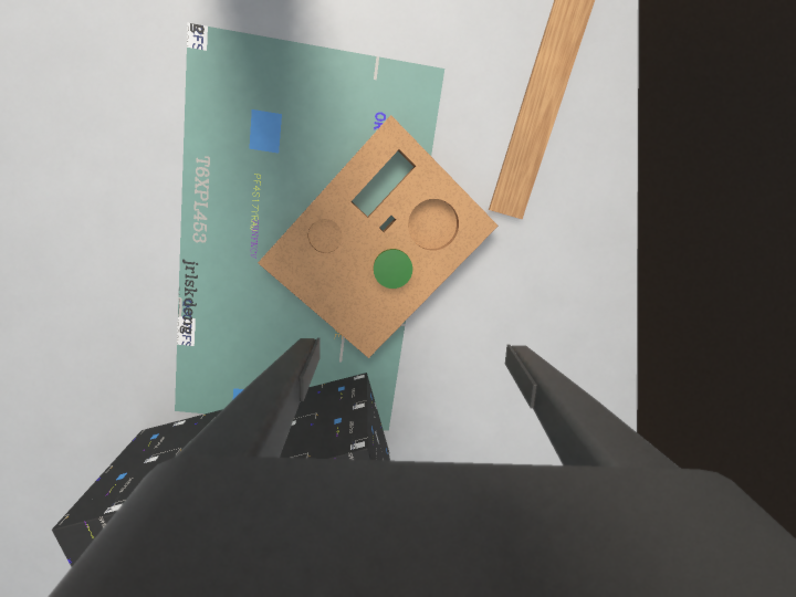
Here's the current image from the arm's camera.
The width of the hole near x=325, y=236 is 3.1 centimetres.
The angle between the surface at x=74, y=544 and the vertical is 90°.
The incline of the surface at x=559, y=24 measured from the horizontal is 0°.
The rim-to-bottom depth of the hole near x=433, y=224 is 1.1 centimetres.
